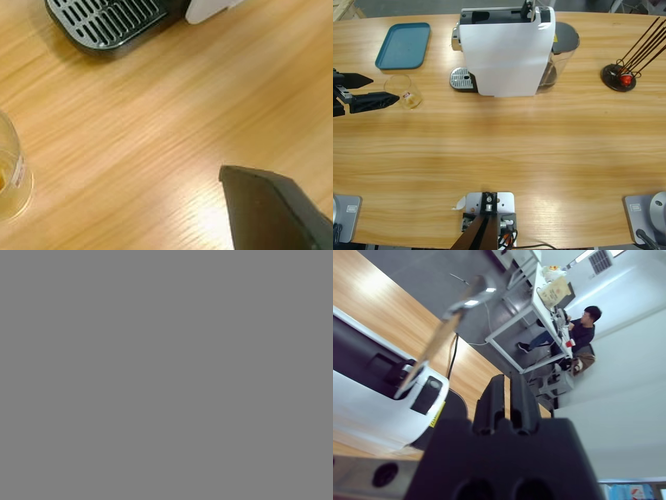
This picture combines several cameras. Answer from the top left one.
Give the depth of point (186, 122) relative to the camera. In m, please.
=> The depth is 0.307 metres.
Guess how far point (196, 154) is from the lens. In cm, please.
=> Point (196, 154) sits about 29.9 centimetres away.
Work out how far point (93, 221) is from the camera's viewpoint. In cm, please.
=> 26.0 centimetres from the camera.
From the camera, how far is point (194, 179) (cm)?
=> Its depth is about 29.2 centimetres.
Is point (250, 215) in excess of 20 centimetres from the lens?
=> No
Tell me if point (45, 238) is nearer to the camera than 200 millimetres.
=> No
